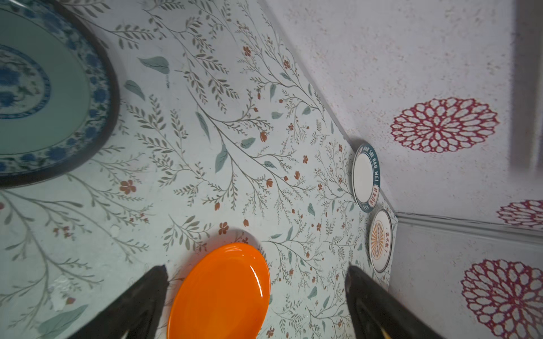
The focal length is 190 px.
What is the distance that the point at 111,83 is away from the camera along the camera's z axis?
0.18 meters

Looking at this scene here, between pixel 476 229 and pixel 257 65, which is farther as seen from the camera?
pixel 476 229

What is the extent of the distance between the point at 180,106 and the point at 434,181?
718 mm

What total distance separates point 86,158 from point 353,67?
0.46m

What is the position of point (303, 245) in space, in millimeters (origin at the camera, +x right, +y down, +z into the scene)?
(94, 145, 376)

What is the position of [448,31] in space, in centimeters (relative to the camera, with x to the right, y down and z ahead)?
(29.6, -19.5, 28.8)

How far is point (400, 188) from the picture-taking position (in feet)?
2.17

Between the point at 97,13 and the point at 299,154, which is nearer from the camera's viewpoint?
the point at 97,13

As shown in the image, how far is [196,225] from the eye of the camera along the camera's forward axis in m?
0.24

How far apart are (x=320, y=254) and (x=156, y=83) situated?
0.42m

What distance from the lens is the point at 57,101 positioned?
16.8 centimetres

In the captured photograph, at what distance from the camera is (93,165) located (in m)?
0.18

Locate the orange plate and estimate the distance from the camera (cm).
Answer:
(220, 293), 25.7 cm

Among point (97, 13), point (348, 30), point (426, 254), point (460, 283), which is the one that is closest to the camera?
point (97, 13)

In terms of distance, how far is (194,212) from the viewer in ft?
0.80

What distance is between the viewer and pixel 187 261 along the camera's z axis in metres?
0.24

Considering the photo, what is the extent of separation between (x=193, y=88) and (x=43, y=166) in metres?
0.16

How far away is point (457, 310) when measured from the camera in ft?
1.91

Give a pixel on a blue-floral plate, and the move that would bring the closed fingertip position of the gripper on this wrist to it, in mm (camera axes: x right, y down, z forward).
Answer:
(44,87), offset (-182, -116, 70)
